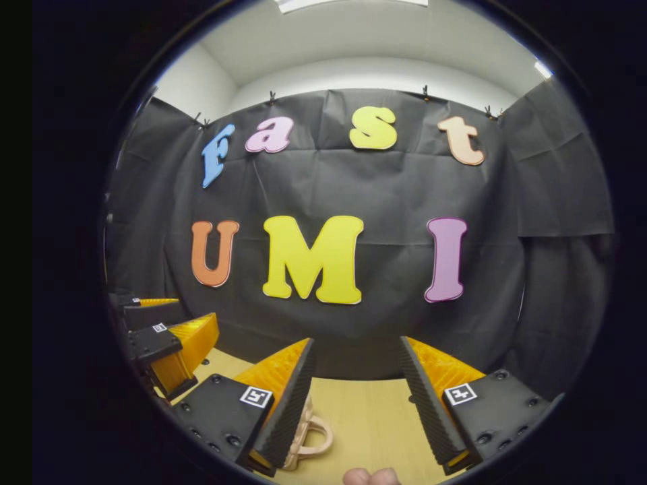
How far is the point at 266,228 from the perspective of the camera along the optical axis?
80.4cm

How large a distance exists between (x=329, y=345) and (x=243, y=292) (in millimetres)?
397

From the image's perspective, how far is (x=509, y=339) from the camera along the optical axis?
2.059ft

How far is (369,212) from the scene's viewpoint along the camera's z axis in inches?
28.09

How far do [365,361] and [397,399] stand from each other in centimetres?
21.3

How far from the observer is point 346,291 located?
0.707m

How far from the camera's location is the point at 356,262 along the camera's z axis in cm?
70.7

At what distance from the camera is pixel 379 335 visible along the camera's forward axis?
2.209ft

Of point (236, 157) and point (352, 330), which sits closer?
point (352, 330)

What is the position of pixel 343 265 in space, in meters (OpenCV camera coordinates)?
(0.065, 0.084, 0.715)

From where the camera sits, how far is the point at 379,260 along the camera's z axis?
0.688 m

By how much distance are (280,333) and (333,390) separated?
32.2 cm

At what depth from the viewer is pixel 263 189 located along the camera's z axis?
2.734ft

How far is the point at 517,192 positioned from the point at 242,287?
1.310 metres

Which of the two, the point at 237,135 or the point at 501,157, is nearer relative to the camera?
the point at 501,157

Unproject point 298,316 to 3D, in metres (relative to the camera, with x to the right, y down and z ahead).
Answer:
(-0.091, 0.289, 0.736)

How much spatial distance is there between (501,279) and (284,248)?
2.801ft

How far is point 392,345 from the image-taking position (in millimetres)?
672

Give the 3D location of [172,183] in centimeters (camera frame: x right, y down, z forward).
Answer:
(-87.9, -40.6, 101.5)

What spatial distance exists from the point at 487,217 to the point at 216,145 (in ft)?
4.272

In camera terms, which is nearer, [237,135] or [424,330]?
[424,330]
